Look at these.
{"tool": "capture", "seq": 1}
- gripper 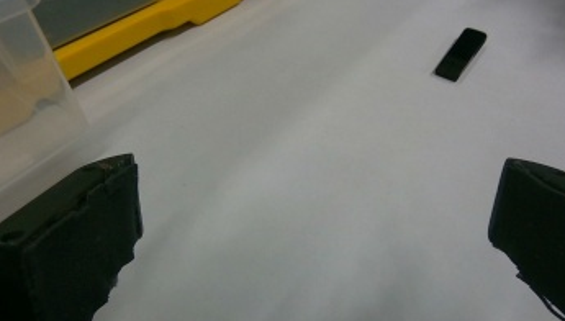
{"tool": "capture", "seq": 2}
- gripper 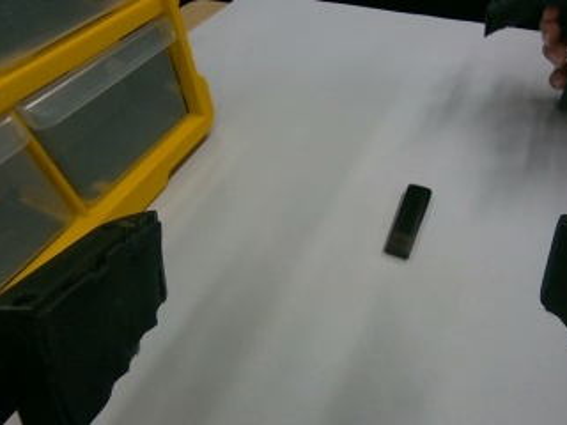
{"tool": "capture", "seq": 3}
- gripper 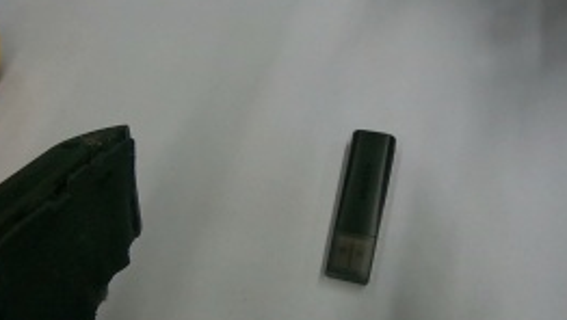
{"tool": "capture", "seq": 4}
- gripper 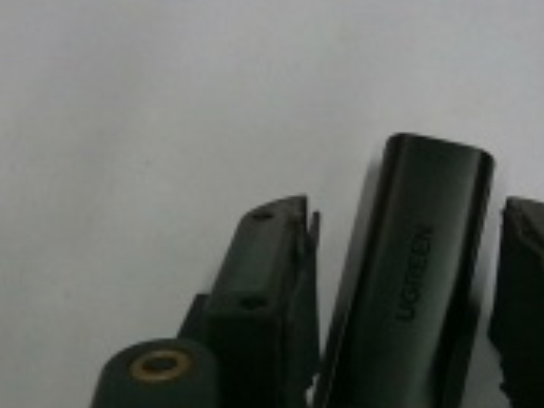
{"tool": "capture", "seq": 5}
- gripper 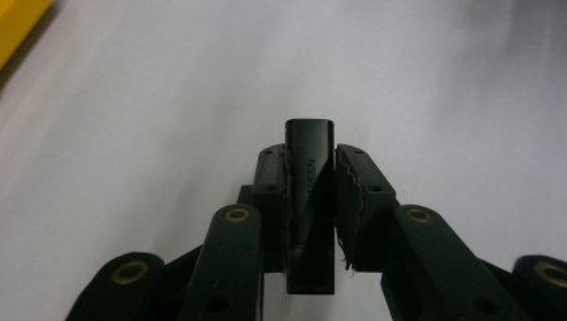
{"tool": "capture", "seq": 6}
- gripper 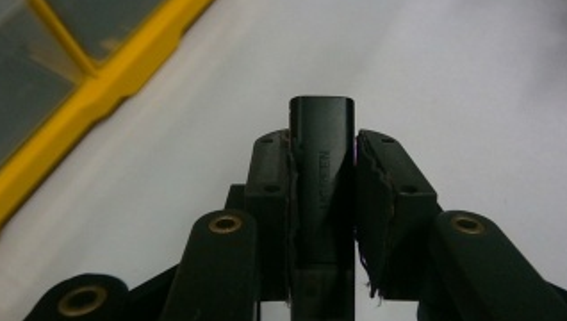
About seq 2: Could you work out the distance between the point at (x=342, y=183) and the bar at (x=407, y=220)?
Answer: Straight line: 0.061 m.
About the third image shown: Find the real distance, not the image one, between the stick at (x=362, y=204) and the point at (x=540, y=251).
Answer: approx 0.069 m
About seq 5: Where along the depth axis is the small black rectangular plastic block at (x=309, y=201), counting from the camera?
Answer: The small black rectangular plastic block at (x=309, y=201) sits about 0.090 m away.
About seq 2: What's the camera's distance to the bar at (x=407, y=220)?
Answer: Close to 0.258 m.
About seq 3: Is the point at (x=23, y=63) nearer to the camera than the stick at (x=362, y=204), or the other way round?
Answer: The stick at (x=362, y=204) sits closer.
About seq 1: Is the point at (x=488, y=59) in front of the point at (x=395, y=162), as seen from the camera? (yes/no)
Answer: no
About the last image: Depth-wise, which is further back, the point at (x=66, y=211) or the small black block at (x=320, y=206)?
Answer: The point at (x=66, y=211) is the farther one.
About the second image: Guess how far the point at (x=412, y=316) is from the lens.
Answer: I'd estimate 0.222 m.
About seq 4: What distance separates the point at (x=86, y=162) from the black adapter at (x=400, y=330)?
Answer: Around 0.063 m.
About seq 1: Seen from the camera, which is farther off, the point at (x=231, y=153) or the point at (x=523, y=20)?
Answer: The point at (x=523, y=20), it's more distant.
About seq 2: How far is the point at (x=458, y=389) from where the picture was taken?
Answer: Estimated at 0.194 m.
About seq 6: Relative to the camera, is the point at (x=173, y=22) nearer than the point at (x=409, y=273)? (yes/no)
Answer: no
